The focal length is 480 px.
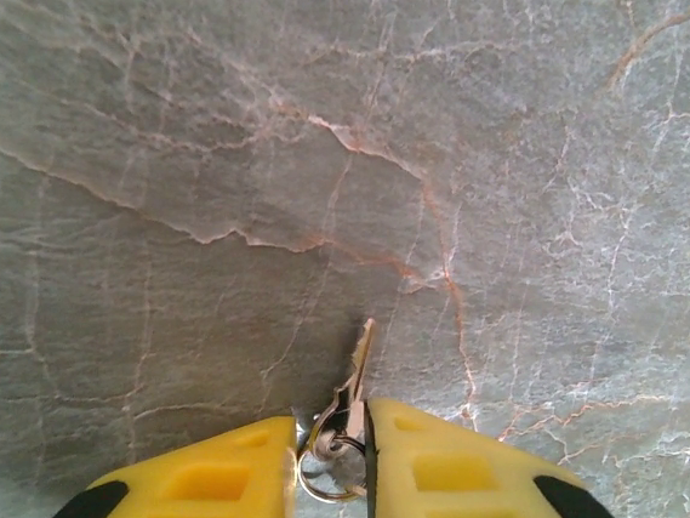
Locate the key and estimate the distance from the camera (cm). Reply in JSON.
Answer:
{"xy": [358, 375], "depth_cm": 9.5}

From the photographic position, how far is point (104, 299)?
71 millimetres

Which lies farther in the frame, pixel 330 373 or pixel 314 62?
pixel 330 373

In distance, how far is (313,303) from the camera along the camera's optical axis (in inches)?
3.38

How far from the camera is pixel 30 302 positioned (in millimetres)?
67

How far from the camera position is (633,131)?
102mm

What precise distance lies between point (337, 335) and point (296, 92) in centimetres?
4.4

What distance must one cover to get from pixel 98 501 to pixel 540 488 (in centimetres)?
5.7

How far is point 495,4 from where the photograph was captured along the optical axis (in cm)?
8.0

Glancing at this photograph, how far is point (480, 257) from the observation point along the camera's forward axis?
9.8 cm

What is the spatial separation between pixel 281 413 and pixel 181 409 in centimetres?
1.9

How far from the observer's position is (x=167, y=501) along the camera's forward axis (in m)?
0.061

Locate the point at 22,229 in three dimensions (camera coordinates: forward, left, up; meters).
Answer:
(0.064, 0.045, 0.004)

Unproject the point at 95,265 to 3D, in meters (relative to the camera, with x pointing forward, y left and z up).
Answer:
(0.069, 0.037, -0.001)

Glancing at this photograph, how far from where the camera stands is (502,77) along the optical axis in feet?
0.279

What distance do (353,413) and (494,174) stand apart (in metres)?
0.054

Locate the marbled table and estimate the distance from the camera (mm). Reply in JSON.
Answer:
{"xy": [159, 138], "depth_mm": 67}
